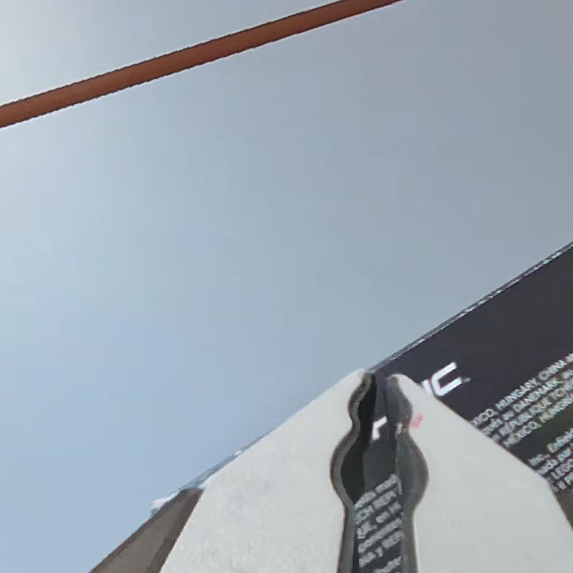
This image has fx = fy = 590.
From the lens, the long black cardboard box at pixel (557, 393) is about 0.162 meters away.
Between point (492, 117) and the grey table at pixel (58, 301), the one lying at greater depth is point (492, 117).
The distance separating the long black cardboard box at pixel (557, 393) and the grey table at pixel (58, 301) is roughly 0.393 meters.
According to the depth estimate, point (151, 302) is 0.473 meters from the camera.
